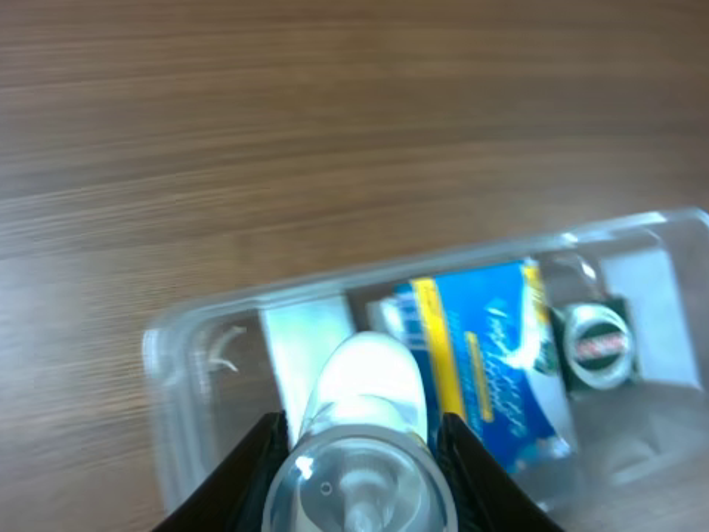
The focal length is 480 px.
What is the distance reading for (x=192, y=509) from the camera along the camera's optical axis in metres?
0.059

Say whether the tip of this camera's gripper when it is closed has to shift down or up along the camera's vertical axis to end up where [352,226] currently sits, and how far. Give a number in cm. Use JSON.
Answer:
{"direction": "up", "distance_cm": 6.1}

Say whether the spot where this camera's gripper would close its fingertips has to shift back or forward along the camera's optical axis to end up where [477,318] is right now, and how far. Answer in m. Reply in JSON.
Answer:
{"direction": "forward", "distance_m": 0.162}

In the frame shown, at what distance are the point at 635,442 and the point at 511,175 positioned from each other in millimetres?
223

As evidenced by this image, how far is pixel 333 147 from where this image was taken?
0.333 m

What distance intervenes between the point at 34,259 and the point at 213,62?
0.167 meters

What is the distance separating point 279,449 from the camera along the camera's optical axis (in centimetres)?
8.4

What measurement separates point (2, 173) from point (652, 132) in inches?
18.67

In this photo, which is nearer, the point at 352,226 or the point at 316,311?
the point at 316,311

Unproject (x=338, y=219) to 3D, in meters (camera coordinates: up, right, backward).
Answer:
(0.032, -0.010, -0.327)

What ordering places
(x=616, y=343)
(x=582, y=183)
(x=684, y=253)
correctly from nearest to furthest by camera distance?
(x=684, y=253)
(x=616, y=343)
(x=582, y=183)

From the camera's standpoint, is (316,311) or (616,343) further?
(616,343)

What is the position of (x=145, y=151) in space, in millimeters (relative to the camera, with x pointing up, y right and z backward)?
(73, -132, -307)

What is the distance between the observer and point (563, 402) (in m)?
0.266

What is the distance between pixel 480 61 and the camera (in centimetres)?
36.7

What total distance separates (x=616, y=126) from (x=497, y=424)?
277mm

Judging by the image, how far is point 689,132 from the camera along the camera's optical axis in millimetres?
401

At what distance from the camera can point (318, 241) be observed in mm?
322

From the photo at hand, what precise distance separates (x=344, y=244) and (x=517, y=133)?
16.4 centimetres

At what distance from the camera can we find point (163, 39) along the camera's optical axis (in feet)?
1.044

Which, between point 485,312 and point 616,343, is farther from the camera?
point 616,343

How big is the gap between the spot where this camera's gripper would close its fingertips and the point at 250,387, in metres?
0.220

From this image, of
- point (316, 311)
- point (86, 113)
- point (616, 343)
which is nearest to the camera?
point (316, 311)

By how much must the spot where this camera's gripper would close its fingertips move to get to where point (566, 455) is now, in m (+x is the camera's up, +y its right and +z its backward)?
(-0.071, 0.116, -0.165)

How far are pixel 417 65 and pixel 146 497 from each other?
1.110 ft

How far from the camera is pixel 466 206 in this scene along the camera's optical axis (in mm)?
348

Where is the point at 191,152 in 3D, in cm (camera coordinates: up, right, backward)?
(7.3, -10.5, -31.2)
